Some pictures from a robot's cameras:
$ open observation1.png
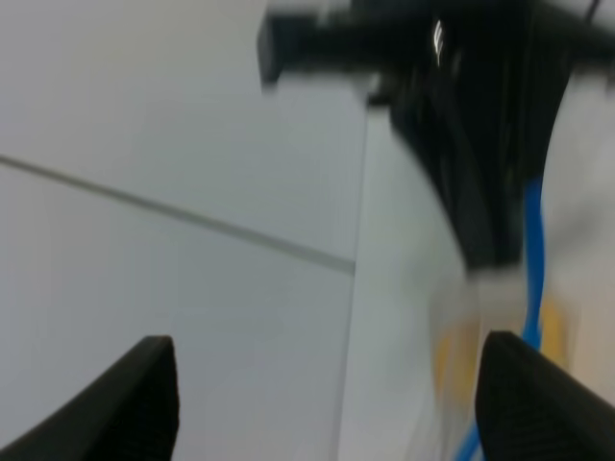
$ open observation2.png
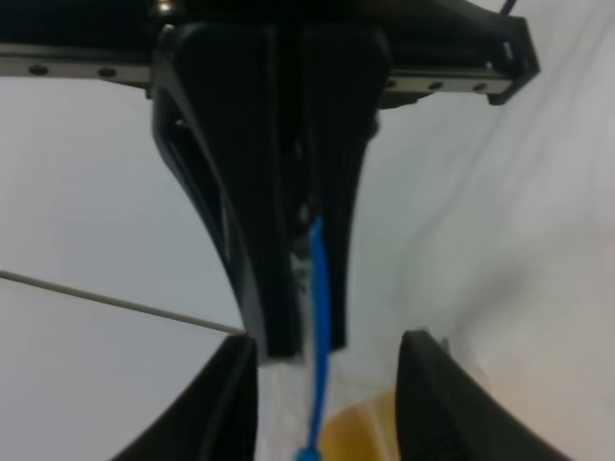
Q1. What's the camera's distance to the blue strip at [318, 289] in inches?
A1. 5

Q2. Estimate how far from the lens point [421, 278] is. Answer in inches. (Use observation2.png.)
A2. 14

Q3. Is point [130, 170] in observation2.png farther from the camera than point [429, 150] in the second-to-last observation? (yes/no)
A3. yes

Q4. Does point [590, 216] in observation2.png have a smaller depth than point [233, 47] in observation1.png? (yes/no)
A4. yes

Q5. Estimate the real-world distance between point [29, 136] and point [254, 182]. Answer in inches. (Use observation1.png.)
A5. 8

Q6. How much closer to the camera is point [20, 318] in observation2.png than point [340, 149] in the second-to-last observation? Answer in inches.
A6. 6

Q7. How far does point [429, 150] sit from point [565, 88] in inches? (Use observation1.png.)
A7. 2

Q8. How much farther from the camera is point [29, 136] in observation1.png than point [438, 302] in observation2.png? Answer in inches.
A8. 8

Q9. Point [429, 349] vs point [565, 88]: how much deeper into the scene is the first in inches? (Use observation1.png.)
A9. 10

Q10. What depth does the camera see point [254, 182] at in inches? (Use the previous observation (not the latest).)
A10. 23

